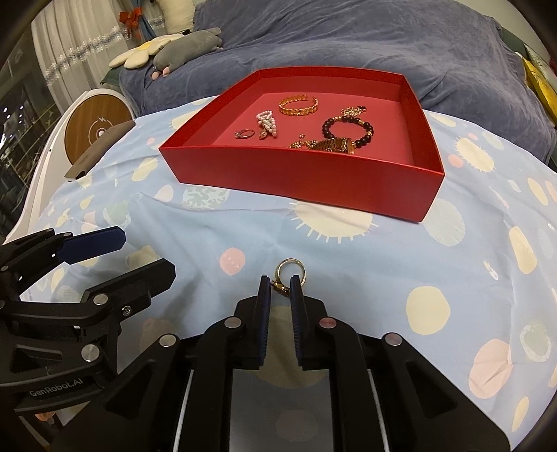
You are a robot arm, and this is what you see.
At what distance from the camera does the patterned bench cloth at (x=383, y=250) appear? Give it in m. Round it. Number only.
0.13
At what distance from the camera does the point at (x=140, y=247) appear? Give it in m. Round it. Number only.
0.17
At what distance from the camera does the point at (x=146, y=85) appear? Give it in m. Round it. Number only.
0.83
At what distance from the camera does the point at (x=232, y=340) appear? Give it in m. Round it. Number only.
0.07
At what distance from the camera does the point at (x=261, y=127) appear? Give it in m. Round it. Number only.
0.25
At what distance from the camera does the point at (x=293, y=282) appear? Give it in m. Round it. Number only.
0.11
